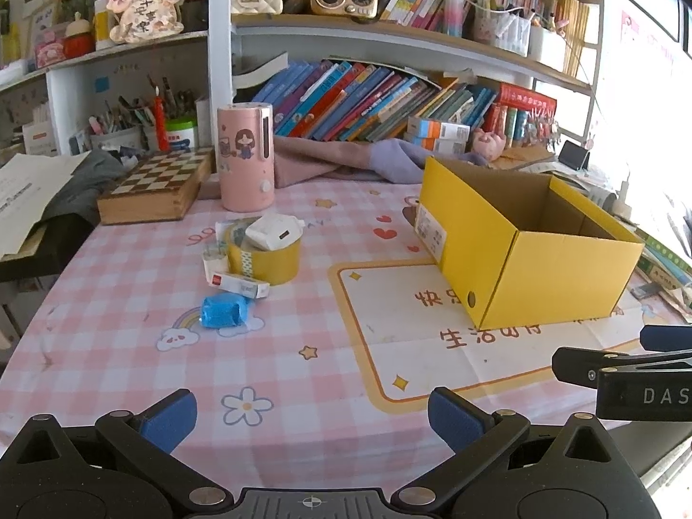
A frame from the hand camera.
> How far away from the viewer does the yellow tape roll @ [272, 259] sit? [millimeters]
around 374 mm
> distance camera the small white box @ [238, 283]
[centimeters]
around 35.2 cm
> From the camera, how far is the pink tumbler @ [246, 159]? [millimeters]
around 481 mm
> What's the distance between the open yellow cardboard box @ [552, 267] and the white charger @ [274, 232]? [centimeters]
around 28.8 cm
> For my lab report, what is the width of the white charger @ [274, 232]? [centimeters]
around 6.4 cm
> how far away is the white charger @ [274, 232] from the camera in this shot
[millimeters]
around 369 mm
